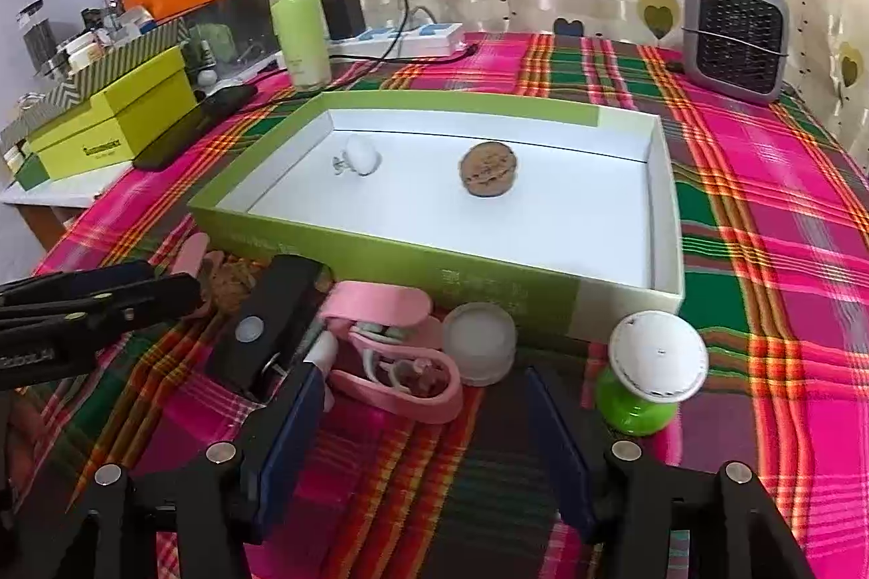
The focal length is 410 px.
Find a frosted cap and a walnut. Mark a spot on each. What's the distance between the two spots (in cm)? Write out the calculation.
Frosted cap: pixel (480, 344), depth ≈ 14.1 cm
Walnut: pixel (487, 168), depth ≈ 20.9 cm
Gap across the image ≈ 8.1 cm
Depth gap = 20.9 - 14.1 = 6.8 cm
Straight-line distance = √(gap across the image² + depth gap²) = √(8.1² + 6.8²) = 10.6 cm
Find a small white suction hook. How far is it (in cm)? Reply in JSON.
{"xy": [358, 156], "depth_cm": 25.4}
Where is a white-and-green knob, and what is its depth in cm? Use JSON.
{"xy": [653, 366], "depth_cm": 10.6}
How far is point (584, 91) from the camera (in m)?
0.317
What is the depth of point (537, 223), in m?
0.201
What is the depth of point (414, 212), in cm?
22.2
